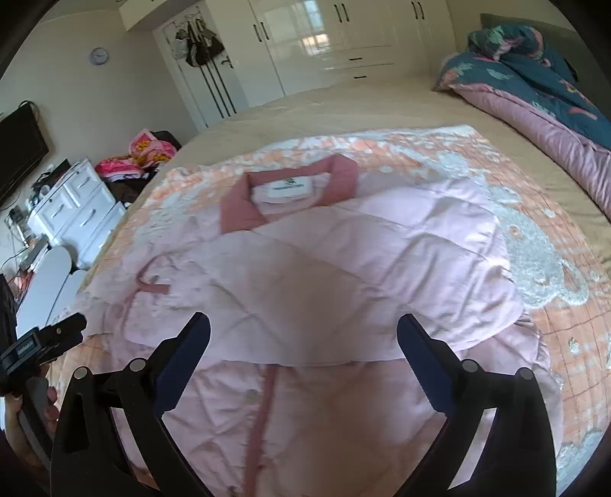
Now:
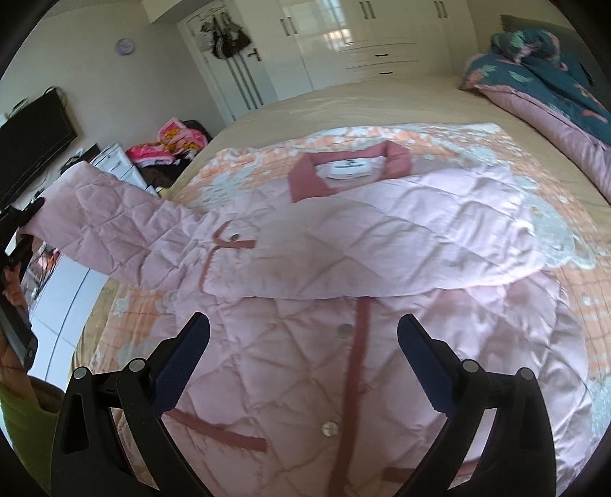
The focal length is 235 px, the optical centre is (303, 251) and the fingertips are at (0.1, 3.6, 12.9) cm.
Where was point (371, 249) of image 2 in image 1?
[278, 306]
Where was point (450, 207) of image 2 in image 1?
[392, 245]
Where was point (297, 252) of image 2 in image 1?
[205, 303]
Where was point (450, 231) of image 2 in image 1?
[388, 280]
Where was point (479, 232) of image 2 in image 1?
[428, 282]
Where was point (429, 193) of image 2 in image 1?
[367, 225]
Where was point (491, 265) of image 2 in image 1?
[439, 330]
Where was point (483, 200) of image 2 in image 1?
[441, 231]
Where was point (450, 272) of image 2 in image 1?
[376, 341]
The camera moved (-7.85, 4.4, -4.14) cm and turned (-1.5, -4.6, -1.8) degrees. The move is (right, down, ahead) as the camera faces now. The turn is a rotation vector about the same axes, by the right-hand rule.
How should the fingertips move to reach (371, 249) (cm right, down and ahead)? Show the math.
Match in image 1: (278, 306)
Lens distortion: small
Corrected for the turn = (278, 306) rotated by (1.5, 4.6, 1.8) degrees = (295, 299)
Parallax in x = 295 - 371 = -76 px
Pixels from centre = 295 - 303 = -8 px
Depth = (focal length * move right - pixels from centre * move ahead) / parallax = (235 * (-7.85) - (-8) * (-4.14)) / (-76) = (-1844.75 - 33.12) / (-76) = -1877.87 / (-76) = 24.7 cm
Right of the camera ≈ 7.3 cm
Down from the camera ≈ -0.2 cm
Offset = (right, down, depth) - fingertips = (7.3, -0.2, 24.7) - (0.1, 3.6, 12.9) = (7.2, -3.8, 11.8) cm
Between the fingers? no
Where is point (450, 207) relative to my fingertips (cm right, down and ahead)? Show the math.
Match in image 1: (392, 245)
Lens distortion: too large to triangulate
Depth ≈ 23.9 cm
Right of the camera ≈ 17.6 cm
Down from the camera ≈ -5.3 cm
Offset = (right, down, depth) - fingertips = (17.6, -5.3, 23.9) - (0.1, 3.6, 12.9) = (17.5, -8.9, 11.0) cm
Between the fingers? no
